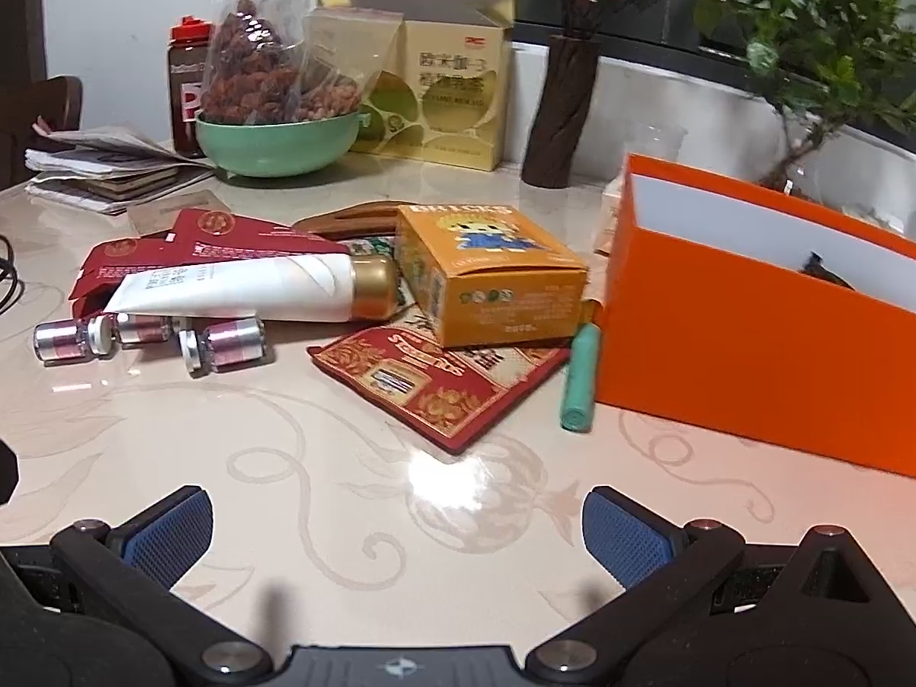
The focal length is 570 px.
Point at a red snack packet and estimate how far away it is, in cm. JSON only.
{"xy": [446, 394], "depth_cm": 26.8}
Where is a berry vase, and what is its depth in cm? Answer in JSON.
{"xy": [573, 61], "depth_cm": 48.8}
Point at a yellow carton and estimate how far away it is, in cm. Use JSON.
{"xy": [488, 277], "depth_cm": 27.6}
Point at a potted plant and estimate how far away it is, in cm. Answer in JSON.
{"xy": [831, 54], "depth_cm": 30.5}
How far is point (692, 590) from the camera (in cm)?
6.7
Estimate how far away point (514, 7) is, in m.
0.59
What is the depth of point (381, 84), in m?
0.60
